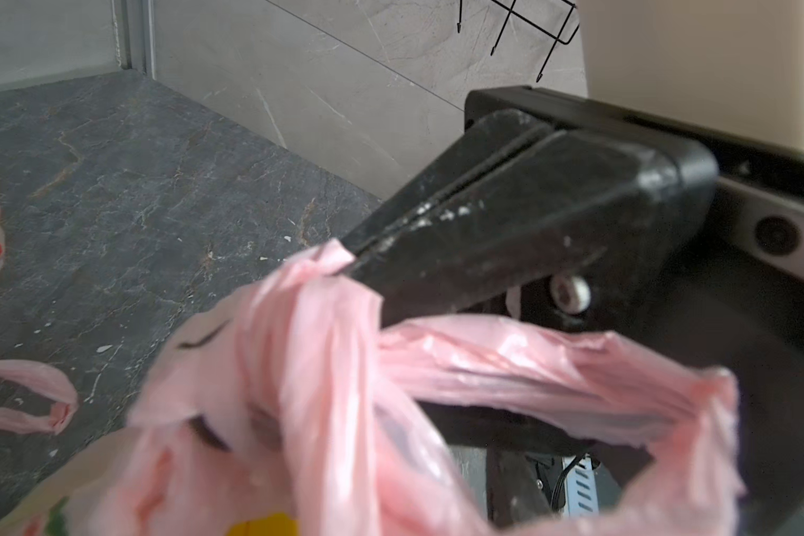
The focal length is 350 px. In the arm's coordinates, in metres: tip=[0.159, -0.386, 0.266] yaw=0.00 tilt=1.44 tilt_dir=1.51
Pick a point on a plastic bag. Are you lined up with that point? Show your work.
Plastic bag: at (370, 470)
Spot straight below the gripper: below the image
Error right in the image ≈ -0.030 m
Error up in the image ≈ -0.029 m (as if seen from straight overhead; perspective puts the point's pixel above the landing spot)
Image right, in the arm's axes = (cos(yaw), sin(yaw)) = (cos(0.00), sin(0.00)) = (1.000, 0.000)
Image up, in the arm's axes = (-sin(yaw), cos(yaw)) = (0.000, 1.000)
Move = error right × image right + error up × image up = -0.030 × (1.000, 0.000) + (-0.029) × (0.000, 1.000) = (-0.030, -0.029) m
Target = tip + move = (0.159, -0.386) + (-0.030, -0.029) = (0.129, -0.415) m
Distance to move = √((-0.030)² + (-0.029)²) = 0.042 m
Lined up (within 0.02 m)? 0.042 ≥ 0.02, so no
